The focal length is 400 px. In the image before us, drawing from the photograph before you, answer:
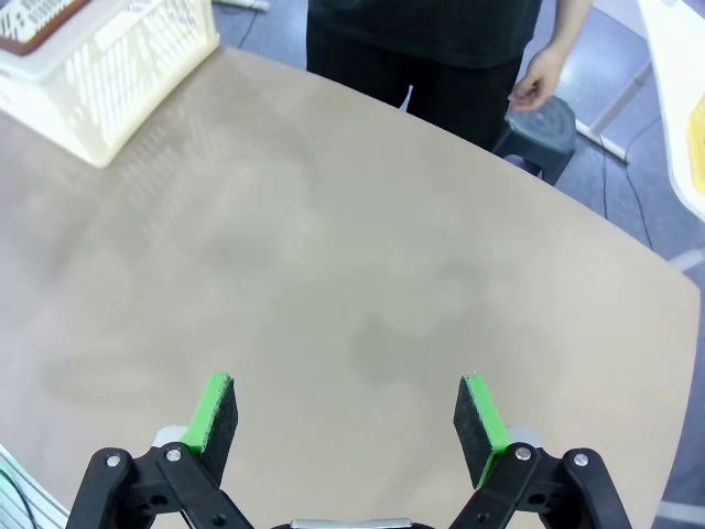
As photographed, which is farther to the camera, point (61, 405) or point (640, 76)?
point (640, 76)

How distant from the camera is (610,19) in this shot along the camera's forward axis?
6.662 ft

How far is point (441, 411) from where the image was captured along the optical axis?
1.170ft

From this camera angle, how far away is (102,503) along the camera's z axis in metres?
0.063

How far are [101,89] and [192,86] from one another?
134 mm

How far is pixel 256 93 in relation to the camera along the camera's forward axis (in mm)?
453

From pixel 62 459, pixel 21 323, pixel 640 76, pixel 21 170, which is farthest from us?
pixel 640 76

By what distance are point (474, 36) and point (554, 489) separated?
1.798 feet

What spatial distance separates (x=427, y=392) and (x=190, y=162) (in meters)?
0.354

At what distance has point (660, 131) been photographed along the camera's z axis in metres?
1.684

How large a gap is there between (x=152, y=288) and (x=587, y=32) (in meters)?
2.776

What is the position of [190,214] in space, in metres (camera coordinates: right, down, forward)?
(-0.174, -0.062, 0.396)

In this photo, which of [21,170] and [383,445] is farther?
[21,170]

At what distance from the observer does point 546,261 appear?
417 mm

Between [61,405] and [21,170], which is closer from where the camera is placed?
[61,405]

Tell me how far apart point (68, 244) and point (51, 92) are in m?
0.174

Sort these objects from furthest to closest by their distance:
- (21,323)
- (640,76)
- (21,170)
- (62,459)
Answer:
1. (640,76)
2. (21,170)
3. (21,323)
4. (62,459)

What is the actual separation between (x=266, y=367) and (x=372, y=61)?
0.484 metres

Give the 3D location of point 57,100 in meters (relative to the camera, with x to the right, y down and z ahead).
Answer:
(-0.298, -0.173, 0.294)

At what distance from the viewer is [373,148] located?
0.440 m

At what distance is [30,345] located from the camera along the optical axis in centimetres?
33.4

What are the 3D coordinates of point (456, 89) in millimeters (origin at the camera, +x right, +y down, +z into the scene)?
(161, -288, 570)

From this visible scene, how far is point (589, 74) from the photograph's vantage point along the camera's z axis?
1.762 metres
